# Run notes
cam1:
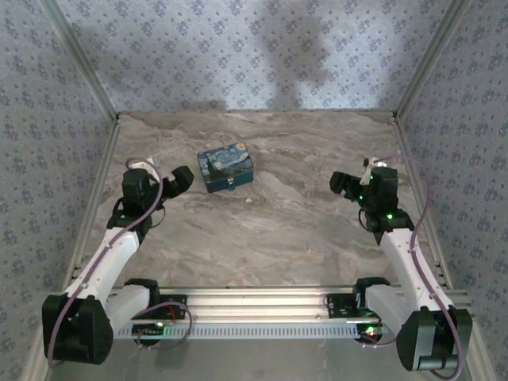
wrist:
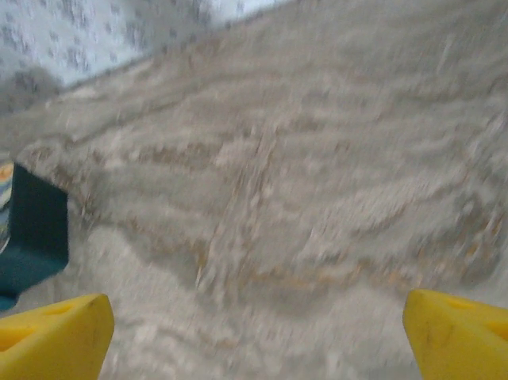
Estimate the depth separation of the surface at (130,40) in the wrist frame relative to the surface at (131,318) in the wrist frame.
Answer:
18.8 cm.
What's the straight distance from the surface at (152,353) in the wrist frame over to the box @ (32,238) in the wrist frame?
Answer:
18.1 cm.
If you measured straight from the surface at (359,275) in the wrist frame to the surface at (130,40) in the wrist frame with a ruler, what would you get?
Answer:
48.0 cm.
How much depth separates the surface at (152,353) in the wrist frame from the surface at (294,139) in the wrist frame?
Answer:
5.8 cm.
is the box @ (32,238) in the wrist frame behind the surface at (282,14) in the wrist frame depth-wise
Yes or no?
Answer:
No.
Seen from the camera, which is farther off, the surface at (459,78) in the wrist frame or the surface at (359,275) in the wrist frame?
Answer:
The surface at (459,78) in the wrist frame.
